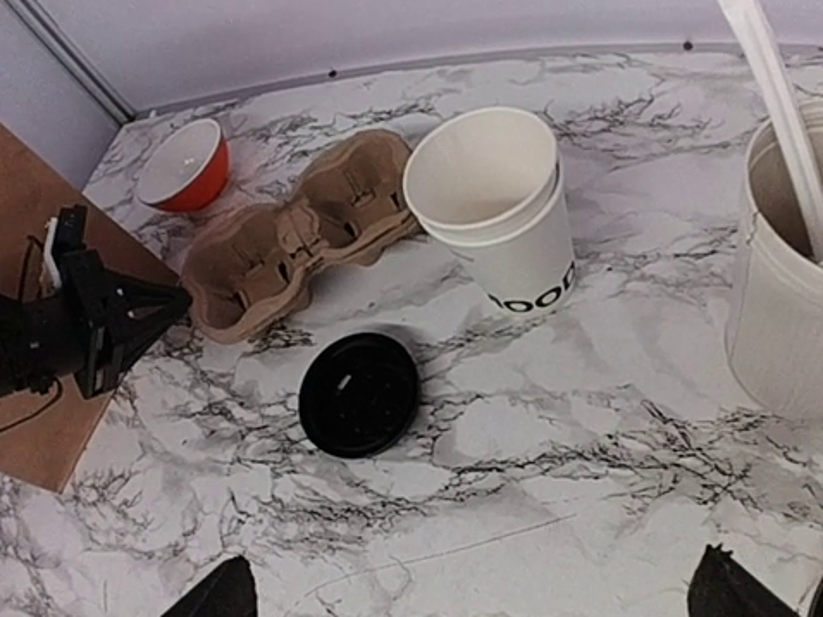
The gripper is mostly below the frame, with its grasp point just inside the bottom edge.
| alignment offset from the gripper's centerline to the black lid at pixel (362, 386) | Left 7.5 centimeters, then down 15.3 centimeters |
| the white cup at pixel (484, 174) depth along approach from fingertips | 28.3 centimeters |
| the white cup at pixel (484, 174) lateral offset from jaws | Right 1.0 centimeters |
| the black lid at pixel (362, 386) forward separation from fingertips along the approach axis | 28.4 centimeters |
